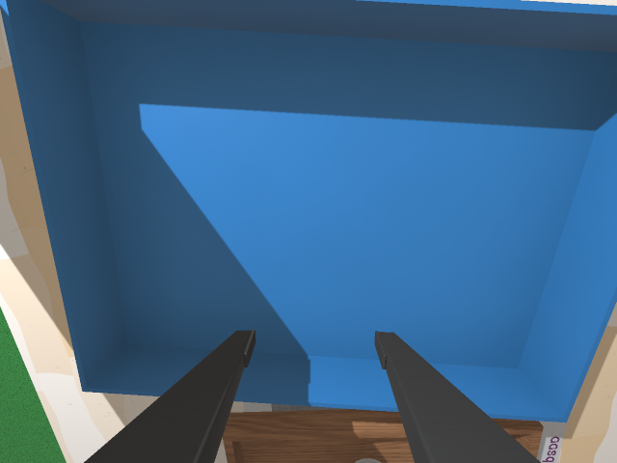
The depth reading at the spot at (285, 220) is 5.9 in.
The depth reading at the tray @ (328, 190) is 5.7 in.
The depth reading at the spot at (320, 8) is 4.0 in.
